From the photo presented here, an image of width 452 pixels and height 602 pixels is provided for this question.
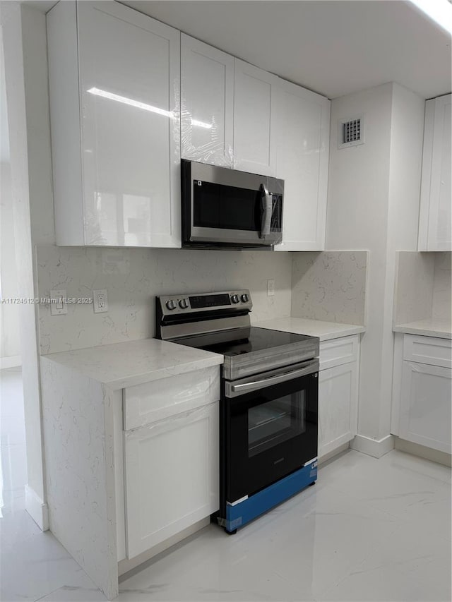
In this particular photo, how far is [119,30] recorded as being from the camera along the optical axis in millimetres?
1834

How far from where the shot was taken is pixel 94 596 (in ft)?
5.57

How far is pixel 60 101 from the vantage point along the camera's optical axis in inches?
73.2

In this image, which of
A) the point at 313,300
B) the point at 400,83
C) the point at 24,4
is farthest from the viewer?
the point at 313,300

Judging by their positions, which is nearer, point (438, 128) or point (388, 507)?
point (388, 507)

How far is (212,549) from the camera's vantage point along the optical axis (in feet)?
6.49

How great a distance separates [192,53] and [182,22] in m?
0.15

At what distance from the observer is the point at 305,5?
183 centimetres

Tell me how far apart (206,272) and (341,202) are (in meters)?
1.09

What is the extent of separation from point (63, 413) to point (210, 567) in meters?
0.93

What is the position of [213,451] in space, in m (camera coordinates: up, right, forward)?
(-0.71, -0.06, 2.03)

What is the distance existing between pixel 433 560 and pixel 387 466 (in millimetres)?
845

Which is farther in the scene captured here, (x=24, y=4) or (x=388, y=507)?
(x=388, y=507)

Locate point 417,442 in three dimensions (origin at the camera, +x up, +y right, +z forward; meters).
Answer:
(-0.94, 1.26, 2.82)

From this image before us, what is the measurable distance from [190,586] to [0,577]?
80cm

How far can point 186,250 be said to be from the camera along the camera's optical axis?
2557 mm

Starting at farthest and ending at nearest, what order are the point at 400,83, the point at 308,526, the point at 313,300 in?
the point at 313,300, the point at 400,83, the point at 308,526

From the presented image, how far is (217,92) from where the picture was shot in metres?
2.23

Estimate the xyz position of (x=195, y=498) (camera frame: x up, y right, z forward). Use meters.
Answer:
(-0.91, -0.14, 1.97)

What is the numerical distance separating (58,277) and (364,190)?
1.99m

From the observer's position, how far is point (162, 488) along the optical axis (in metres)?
1.83

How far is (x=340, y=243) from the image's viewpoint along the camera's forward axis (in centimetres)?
299

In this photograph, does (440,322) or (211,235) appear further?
(440,322)
